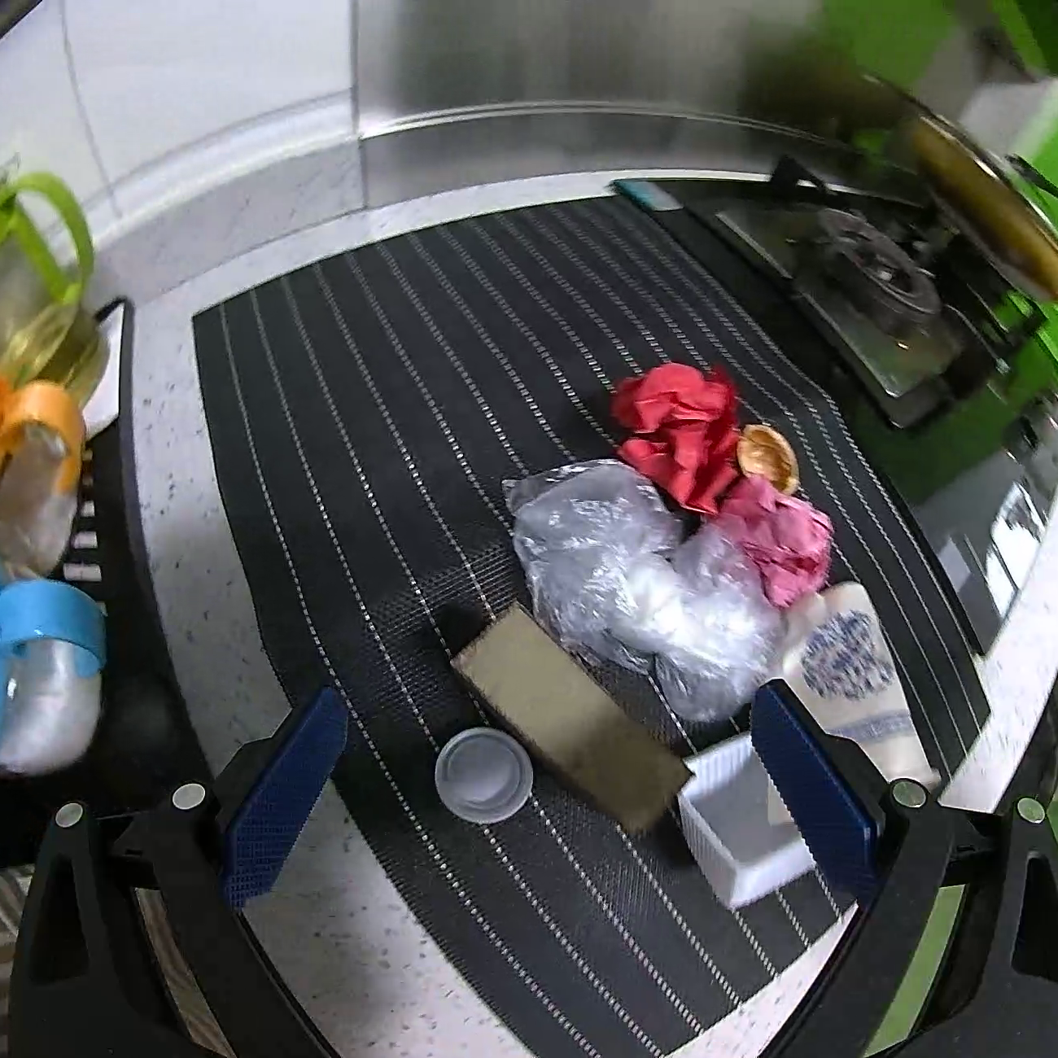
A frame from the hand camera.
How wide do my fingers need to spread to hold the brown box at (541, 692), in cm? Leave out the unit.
2.3

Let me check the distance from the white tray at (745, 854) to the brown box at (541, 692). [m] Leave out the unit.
0.080

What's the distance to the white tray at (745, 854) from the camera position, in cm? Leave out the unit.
11.8

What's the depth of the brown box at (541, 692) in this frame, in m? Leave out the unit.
0.122

